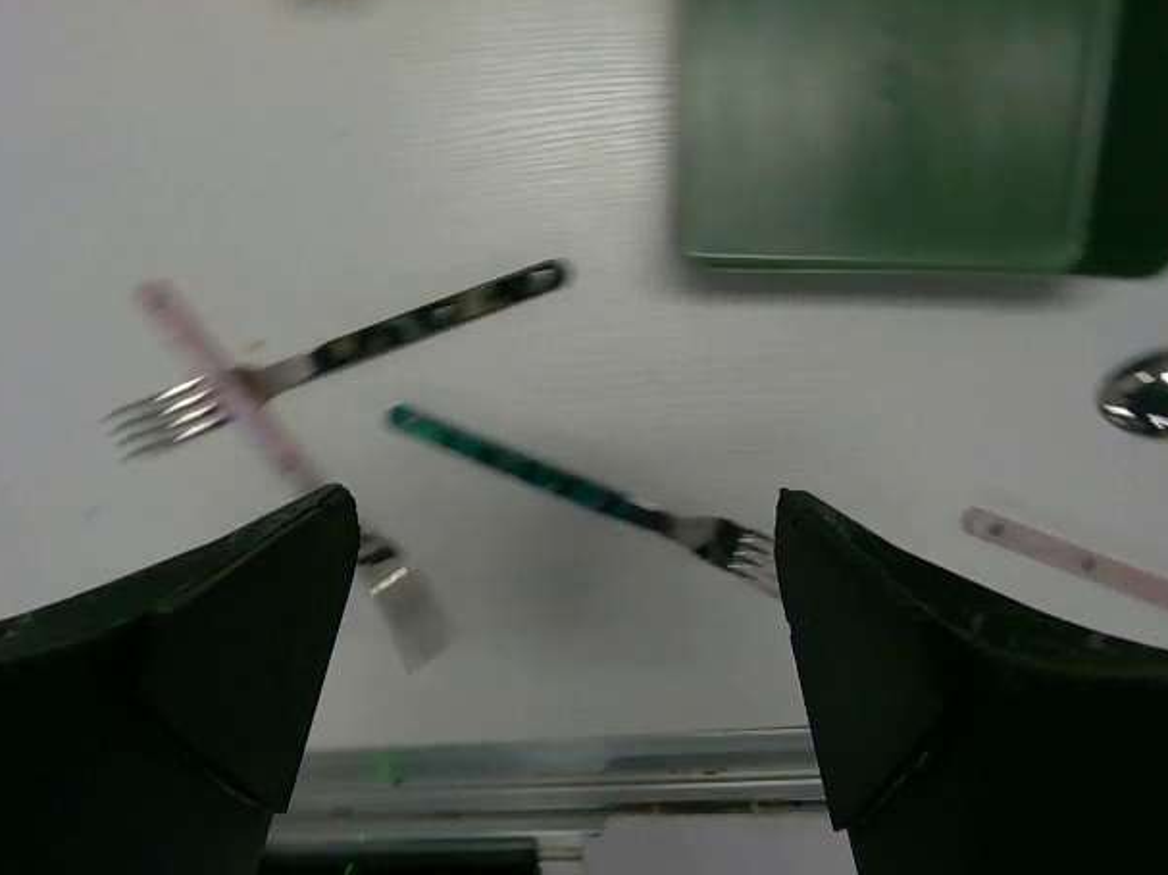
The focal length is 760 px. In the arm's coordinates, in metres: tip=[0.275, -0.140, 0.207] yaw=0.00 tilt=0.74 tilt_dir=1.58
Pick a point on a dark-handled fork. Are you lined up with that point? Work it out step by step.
Dark-handled fork: pixel (152, 424)
Going straight down, the gripper lands at: (583, 394)
Gap right in the picture ≈ -0.204 m
Gap up in the picture ≈ -0.015 m
Picture right, in the arm's axes = (cos(yaw), sin(yaw)) = (cos(0.00), sin(0.00)) = (1.000, 0.000)
Picture up, in the arm's axes = (-sin(yaw), cos(yaw)) = (0.000, 1.000)
Move = gap right · picture right + gap up · picture up = -0.204 · (1.000, 0.000) + (-0.015) · (0.000, 1.000) = (-0.204, -0.015) m
Goal = tip + move = (0.275, -0.140) + (-0.204, -0.015) = (0.071, -0.155) m
Distance to move = √((-0.204)² + (-0.015)²) = 0.205 m
Lined up (within 0.02 m)? 0.205 ≥ 0.02, so no
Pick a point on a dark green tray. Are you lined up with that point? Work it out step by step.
Dark green tray: pixel (893, 110)
Going straight down, the gripper lands at: (583, 394)
Gap right in the picture ≈ 0.131 m
Gap up in the picture ≈ 0.123 m
Picture right, in the arm's axes = (cos(yaw), sin(yaw)) = (cos(0.00), sin(0.00)) = (1.000, 0.000)
Picture up, in the arm's axes = (-sin(yaw), cos(yaw)) = (0.000, 1.000)
Move = gap right · picture right + gap up · picture up = 0.131 · (1.000, 0.000) + 0.123 · (0.000, 1.000) = (0.131, 0.123) m
Goal = tip + move = (0.275, -0.140) + (0.131, 0.123) = (0.406, -0.017) m
Distance to move = √(0.131² + 0.123²) = 0.180 m
Lined up (within 0.02 m)? 0.180 ≥ 0.02, so no
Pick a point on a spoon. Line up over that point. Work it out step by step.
Spoon: pixel (1163, 395)
Going straight down, the gripper lands at: (583, 394)
Gap right in the picture ≈ 0.259 m
Gap up in the picture ≈ 0.003 m
Picture right, in the arm's axes = (cos(yaw), sin(yaw)) = (cos(0.00), sin(0.00)) = (1.000, 0.000)
Picture up, in the arm's axes = (-sin(yaw), cos(yaw)) = (0.000, 1.000)
Move = gap right · picture right + gap up · picture up = 0.259 · (1.000, 0.000) + 0.003 · (0.000, 1.000) = (0.259, 0.003) m
Goal = tip + move = (0.275, -0.140) + (0.259, 0.003) = (0.534, -0.137) m
Distance to move = √(0.259² + 0.003²) = 0.259 m
Lined up to begin with (within 0.02 m)? 0.259 ≥ 0.02, so no
